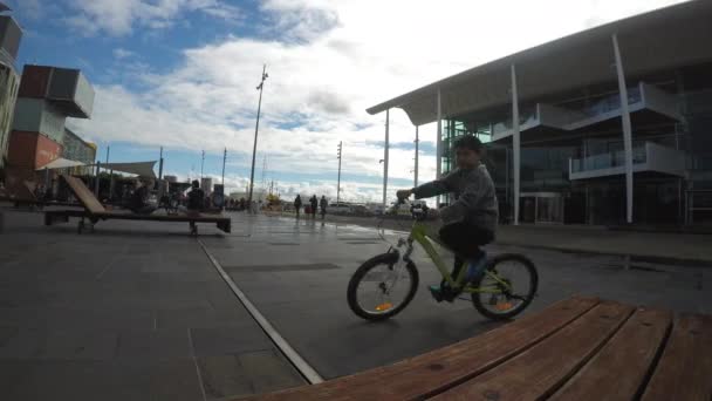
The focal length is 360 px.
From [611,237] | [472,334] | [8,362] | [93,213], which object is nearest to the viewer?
[8,362]

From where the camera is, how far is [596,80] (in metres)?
24.8

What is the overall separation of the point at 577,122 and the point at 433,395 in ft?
93.1

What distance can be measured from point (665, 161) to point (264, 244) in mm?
22507

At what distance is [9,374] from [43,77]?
228 feet

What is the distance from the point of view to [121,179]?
39.4m

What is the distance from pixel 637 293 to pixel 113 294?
6467mm

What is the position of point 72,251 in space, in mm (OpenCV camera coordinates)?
(-4946, 887, 6219)

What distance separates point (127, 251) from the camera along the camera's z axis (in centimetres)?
673

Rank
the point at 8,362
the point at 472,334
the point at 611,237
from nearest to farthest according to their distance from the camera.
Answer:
the point at 8,362, the point at 472,334, the point at 611,237

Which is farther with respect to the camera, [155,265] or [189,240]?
[189,240]

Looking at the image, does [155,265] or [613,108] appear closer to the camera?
[155,265]

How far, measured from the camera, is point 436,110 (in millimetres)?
35469

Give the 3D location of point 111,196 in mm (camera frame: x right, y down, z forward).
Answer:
(-20322, -341, 29719)

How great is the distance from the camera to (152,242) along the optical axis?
8500 mm

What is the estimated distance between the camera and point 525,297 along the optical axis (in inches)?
144

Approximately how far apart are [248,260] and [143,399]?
4.76 metres

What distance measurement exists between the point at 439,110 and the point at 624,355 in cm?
3109

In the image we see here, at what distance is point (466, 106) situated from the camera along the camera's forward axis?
32781mm

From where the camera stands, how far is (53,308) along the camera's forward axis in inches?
122

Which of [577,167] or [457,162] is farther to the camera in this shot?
[577,167]

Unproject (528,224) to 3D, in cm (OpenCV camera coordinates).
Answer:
(1295, 180, 2677)

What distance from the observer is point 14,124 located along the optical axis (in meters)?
49.3
